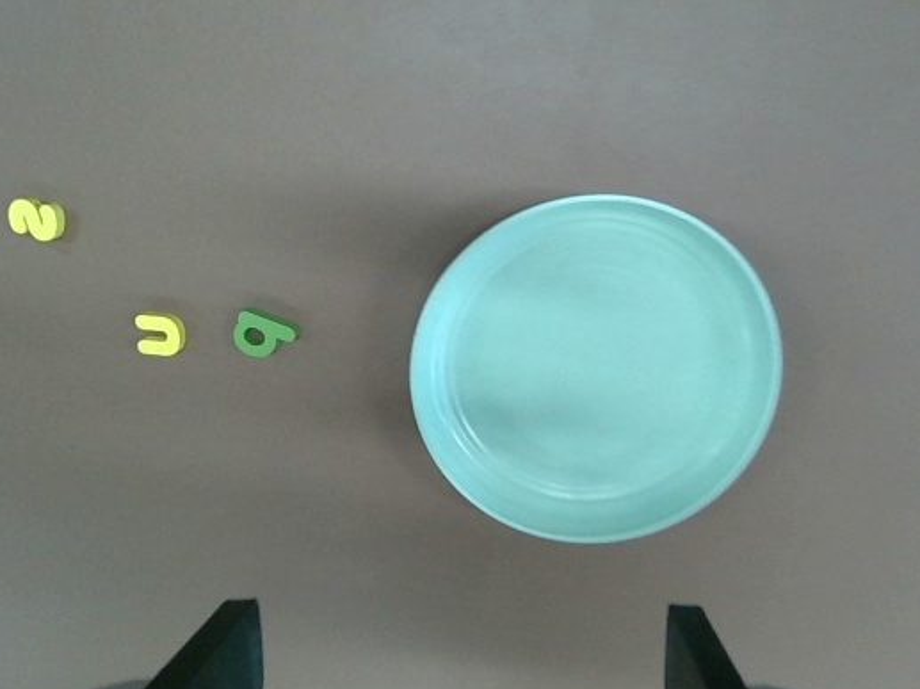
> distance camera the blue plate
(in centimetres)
38.8 centimeters
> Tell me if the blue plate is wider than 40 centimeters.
no
